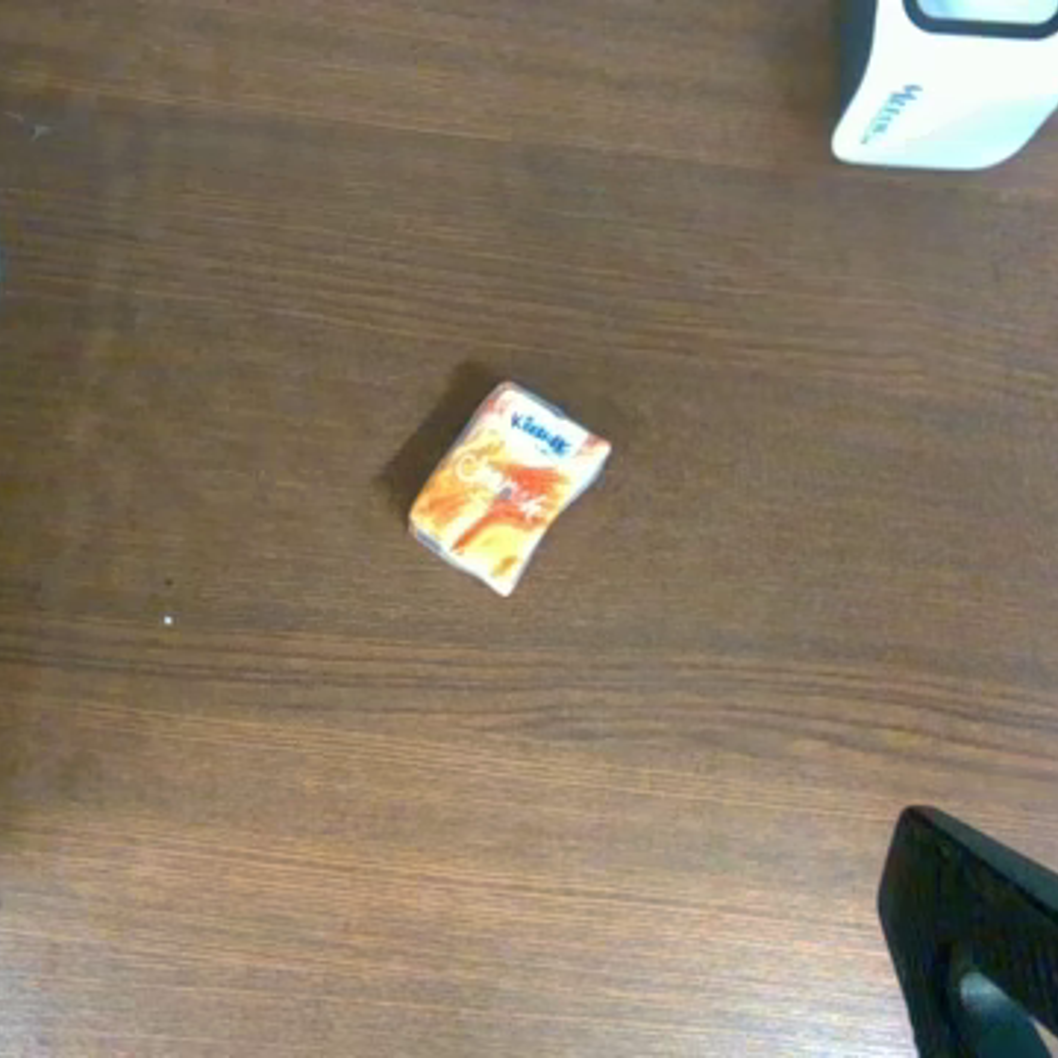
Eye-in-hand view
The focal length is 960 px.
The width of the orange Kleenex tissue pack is 0.050m.
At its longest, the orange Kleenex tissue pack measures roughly 0.079m.
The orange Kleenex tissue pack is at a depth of 0.399m.
